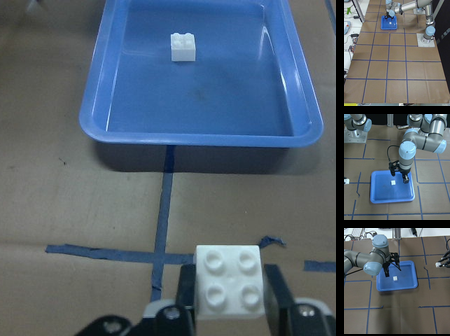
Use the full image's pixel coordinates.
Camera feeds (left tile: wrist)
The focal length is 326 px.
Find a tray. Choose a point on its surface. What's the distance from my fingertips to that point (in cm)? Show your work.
Where the fingertips would meet: at (229, 285), depth ≈ 16.0 cm
Tray: at (204, 137), depth ≈ 33.5 cm
Ahead = object depth − fingertip depth = 33.5 − 16.0 = 17.5 cm
Right of the fingertips ≈ -1.3 cm
Down from the fingertips ≈ -8.9 cm
Total distance = √(ahead² + right² + down²) = √(17.5² + (-1.3)² + (-8.9)²) = 19.7 cm
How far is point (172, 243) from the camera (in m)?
0.306
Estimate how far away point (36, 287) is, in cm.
27.6
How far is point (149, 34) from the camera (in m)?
0.473
